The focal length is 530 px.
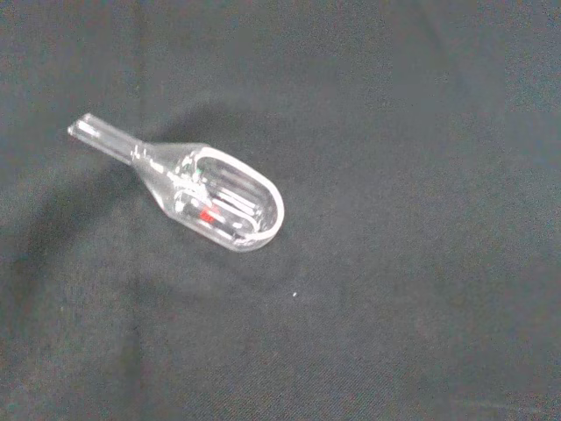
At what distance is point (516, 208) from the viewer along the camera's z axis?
12.17 inches

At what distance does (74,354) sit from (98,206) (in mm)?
68

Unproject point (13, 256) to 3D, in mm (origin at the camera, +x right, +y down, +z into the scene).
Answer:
(-107, 18, 215)

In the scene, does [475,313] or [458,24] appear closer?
[475,313]

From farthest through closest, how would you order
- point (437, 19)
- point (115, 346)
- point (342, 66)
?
1. point (437, 19)
2. point (342, 66)
3. point (115, 346)

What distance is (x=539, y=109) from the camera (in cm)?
37.8

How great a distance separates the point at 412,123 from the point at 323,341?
0.537ft

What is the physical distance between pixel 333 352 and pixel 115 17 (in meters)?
0.231

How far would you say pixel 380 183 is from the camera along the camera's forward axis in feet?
0.961

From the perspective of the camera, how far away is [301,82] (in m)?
0.328

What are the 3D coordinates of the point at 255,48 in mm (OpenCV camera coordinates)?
(-17, -102, 336)

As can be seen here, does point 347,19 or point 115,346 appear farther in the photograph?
point 347,19

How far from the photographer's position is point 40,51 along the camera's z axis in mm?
287

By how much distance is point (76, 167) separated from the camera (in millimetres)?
247

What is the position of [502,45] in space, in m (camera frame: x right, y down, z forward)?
(0.170, -0.129, 0.419)

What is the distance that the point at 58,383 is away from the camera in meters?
0.192

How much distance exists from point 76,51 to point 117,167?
8.4 centimetres

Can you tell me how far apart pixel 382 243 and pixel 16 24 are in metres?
0.230

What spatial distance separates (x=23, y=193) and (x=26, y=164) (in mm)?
17

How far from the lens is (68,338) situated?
0.202m

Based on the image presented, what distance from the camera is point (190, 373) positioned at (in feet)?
0.674

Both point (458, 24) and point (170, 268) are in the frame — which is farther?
point (458, 24)

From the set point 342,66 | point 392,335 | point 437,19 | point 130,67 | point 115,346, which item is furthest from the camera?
point 437,19
